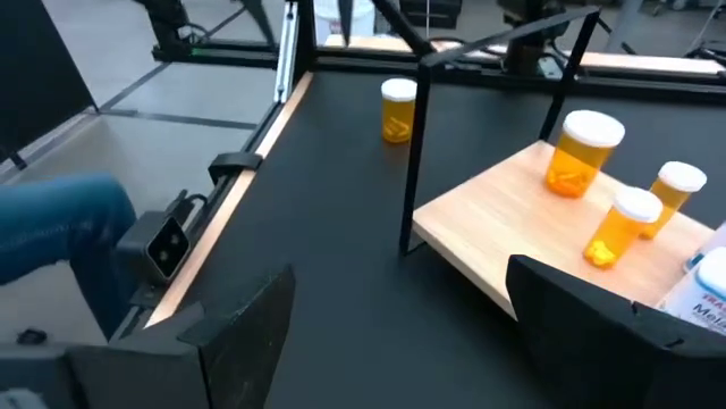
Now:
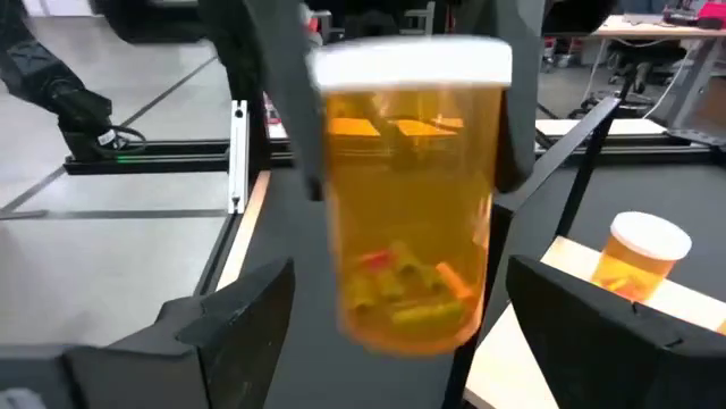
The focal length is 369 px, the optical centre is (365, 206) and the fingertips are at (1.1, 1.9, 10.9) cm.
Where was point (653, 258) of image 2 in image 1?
[592, 146]
